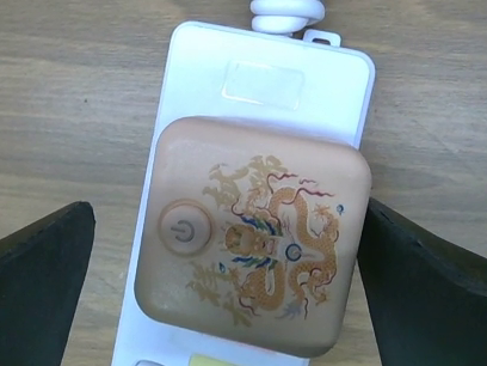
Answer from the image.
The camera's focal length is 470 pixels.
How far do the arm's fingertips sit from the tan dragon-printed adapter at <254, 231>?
about 31 millimetres
